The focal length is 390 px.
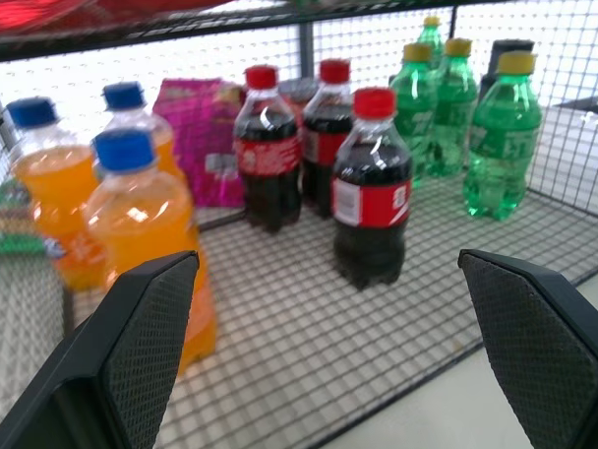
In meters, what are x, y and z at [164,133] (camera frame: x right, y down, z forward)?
(-0.114, -0.077, 0.321)

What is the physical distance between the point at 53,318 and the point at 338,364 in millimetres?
228

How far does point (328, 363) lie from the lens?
0.26 m

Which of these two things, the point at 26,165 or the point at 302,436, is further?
the point at 26,165

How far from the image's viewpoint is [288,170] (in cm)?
36.3

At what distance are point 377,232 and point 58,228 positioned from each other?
0.24 m

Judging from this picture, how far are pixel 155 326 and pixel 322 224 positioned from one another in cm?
33.4

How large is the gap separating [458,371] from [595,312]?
207 millimetres

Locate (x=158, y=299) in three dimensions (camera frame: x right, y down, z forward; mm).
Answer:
(-28, 15, 77)

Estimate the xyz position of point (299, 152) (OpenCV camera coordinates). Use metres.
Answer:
(0.000, -0.069, 0.369)

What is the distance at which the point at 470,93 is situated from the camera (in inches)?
16.99

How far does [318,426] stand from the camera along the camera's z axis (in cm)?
22.2

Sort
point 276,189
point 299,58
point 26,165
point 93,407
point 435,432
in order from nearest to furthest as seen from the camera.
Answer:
1. point 93,407
2. point 435,432
3. point 26,165
4. point 276,189
5. point 299,58

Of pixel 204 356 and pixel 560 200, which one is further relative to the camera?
pixel 560 200

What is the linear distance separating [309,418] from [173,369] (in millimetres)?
168

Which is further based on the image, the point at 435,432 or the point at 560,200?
the point at 560,200

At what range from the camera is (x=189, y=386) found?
9.75 inches

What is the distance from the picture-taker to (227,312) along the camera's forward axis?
30.2cm

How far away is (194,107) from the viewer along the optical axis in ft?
1.56

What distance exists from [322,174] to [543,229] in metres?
0.23

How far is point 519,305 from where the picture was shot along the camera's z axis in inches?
3.06

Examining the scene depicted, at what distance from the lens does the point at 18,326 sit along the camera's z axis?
11.60 inches

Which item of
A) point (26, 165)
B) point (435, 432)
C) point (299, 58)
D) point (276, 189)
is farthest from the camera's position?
point (299, 58)
